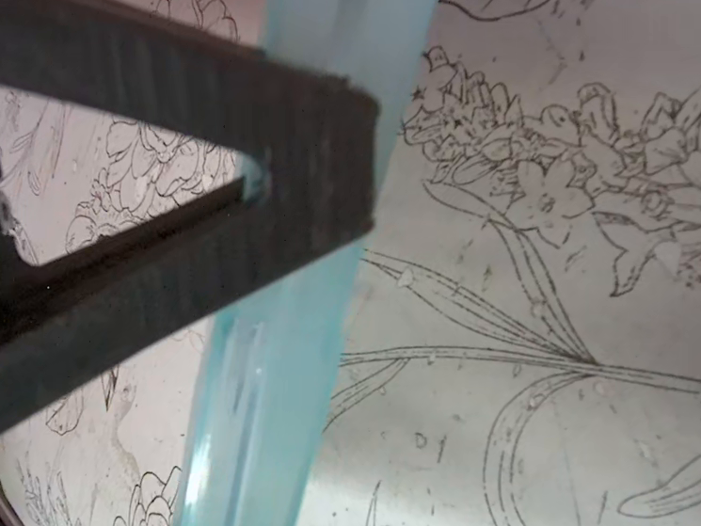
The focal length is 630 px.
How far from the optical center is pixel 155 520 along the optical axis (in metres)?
0.280

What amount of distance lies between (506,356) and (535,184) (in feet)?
0.143

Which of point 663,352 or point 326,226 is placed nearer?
point 326,226

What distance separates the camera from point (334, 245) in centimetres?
8.6

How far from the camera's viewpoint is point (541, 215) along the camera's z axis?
0.608ft

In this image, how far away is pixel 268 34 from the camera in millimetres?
86

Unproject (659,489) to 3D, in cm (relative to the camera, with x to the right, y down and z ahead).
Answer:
(6.8, 4.9, 16.0)

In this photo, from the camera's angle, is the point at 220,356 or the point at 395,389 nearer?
the point at 220,356

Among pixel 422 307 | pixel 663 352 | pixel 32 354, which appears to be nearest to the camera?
pixel 32 354

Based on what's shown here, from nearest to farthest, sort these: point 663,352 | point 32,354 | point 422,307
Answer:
point 32,354, point 663,352, point 422,307

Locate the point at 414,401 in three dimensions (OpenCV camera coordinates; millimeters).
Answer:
(18, 40, 202)

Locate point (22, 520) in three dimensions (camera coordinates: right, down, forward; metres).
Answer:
(-0.219, 0.161, 0.378)

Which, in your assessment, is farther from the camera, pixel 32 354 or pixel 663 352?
pixel 663 352

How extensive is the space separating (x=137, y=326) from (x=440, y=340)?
134 millimetres

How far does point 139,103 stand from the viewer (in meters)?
0.071

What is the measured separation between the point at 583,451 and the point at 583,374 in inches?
0.70

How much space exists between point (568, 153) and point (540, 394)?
5.9 centimetres

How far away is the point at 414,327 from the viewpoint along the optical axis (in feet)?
0.672

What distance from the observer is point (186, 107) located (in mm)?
74

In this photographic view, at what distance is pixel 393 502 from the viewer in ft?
0.663

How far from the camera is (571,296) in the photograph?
17.8 centimetres

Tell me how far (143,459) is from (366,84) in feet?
0.832

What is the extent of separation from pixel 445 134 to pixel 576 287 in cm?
5.9
